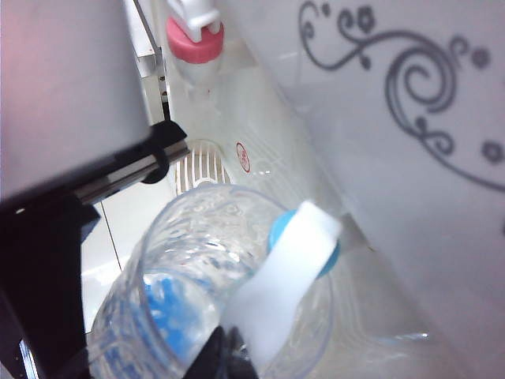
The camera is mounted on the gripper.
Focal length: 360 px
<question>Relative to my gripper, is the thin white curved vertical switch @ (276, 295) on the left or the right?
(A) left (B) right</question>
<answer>B</answer>
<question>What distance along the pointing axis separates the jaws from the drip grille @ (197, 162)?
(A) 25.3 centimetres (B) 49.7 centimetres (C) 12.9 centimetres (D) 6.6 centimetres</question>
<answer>A</answer>
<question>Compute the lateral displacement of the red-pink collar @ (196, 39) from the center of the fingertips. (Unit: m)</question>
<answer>Left by 0.019 metres.</answer>
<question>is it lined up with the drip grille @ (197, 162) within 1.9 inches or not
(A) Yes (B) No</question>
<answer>B</answer>
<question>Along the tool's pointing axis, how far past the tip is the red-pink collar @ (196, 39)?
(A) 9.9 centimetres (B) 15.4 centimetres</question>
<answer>A</answer>
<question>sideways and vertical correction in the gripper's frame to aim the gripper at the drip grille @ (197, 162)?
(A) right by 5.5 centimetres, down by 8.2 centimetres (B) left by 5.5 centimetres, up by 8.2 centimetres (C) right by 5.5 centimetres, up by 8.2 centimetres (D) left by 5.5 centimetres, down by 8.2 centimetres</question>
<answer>D</answer>
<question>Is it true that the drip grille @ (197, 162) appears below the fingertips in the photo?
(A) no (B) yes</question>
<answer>A</answer>
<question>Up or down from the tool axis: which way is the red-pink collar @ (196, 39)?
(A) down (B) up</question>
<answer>B</answer>
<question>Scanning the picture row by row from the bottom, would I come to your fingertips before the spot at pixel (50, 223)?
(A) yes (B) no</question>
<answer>A</answer>
